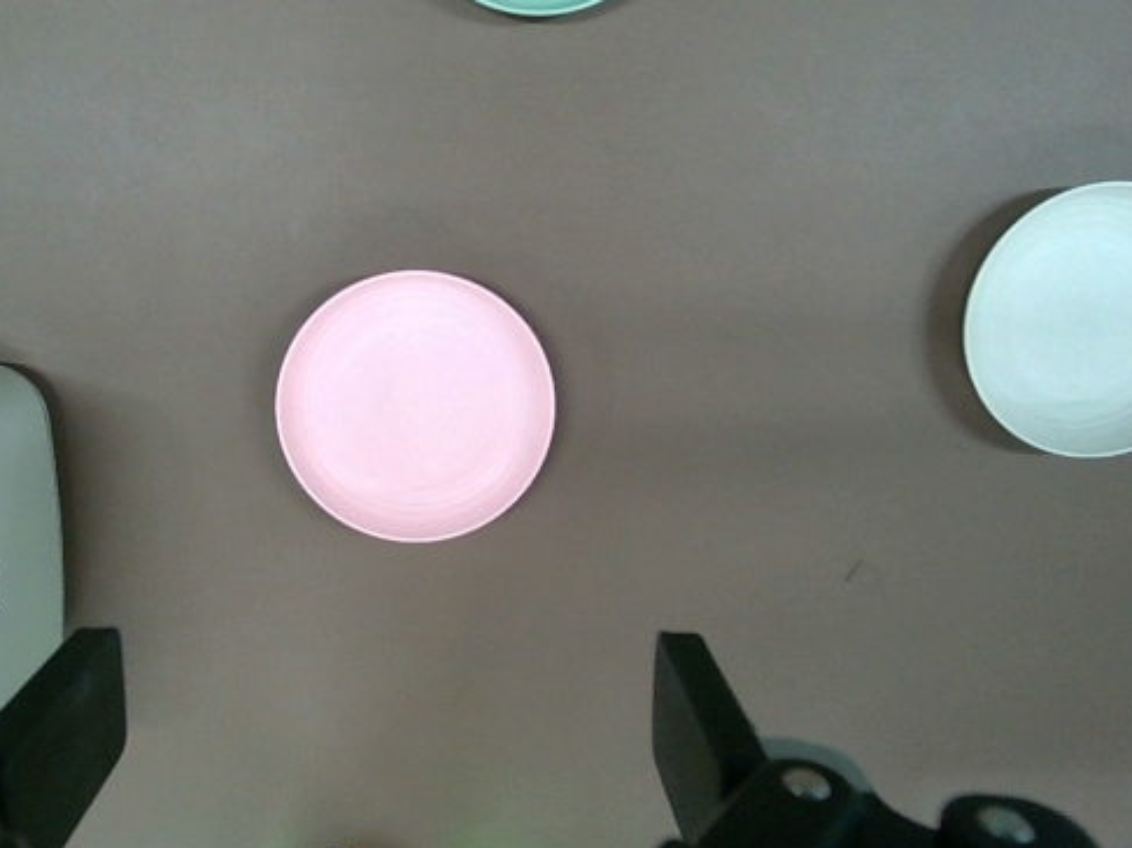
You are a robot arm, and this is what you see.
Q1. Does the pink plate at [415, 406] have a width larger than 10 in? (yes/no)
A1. no

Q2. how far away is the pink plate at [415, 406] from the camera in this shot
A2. 66.3 cm

